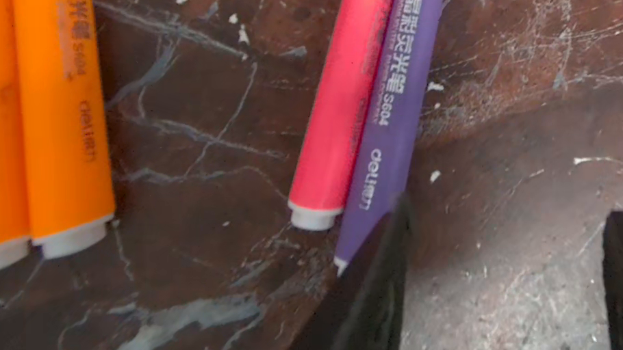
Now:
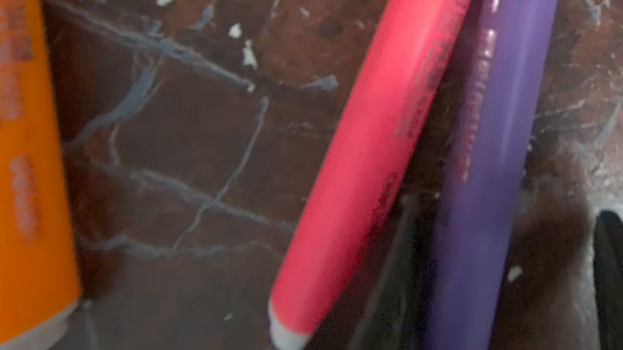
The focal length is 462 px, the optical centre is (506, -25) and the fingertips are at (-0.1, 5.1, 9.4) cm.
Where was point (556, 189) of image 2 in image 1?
[461, 115]
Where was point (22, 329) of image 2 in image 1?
[81, 221]
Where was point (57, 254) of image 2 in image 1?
[103, 175]
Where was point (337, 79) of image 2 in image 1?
[307, 48]
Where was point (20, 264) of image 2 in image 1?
[82, 175]
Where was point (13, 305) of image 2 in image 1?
[75, 203]
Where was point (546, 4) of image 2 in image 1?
out of view
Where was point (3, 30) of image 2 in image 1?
[74, 16]
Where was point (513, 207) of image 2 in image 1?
[432, 129]
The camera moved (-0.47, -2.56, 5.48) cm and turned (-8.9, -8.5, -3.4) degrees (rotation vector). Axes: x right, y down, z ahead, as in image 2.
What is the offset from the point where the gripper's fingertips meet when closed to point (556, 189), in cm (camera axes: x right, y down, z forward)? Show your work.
Match in image 1: (461, 115)
Lens distortion: small
Corrected for the turn = (461, 115) rotated by (8.9, 8.5, 3.4) degrees = (524, 38)
Shift in y = 38 - 189 = -151 px
Pixels from centre = 38 - (-25) = 63 px
Depth = (focal length * move down - pixels from centre * move ahead) / shift = (462 * (-2.56) - 63 * 5.48) / (-151) = (-1182.72 - 345.24) / (-151) = -1527.96 / (-151) = 10.1 cm
Right of the camera: about 1.1 cm
Down from the camera: about 4.4 cm
From the fingertips = (right, down, depth) - fingertips = (1.1, 4.4, 10.1) - (-0.1, 5.1, 9.4) = (1.2, -0.7, 0.7) cm
Between the fingers? maybe
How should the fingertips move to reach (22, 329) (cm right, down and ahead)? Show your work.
Match in image 1: (81, 221)
Lens distortion: small
Corrected for the turn = (81, 221) rotated by (8.9, 8.5, 3.4) degrees = (203, 95)
Shift in y = 95 - 329 = -234 px
Pixels from centre = 95 - (-25) = 120 px
Depth = (focal length * move down - pixels from centre * move ahead) / shift = (462 * (-2.56) - 120 * 5.48) / (-234) = (-1182.72 - 657.6) / (-234) = -1840.32 / (-234) = 7.9 cm
Right of the camera: about -8.3 cm
Down from the camera: about 5.7 cm
From the fingertips = (right, down, depth) - fingertips = (-8.3, 5.7, 7.9) - (-0.1, 5.1, 9.4) = (-8.2, 0.6, -1.5) cm
Between the fingers? no
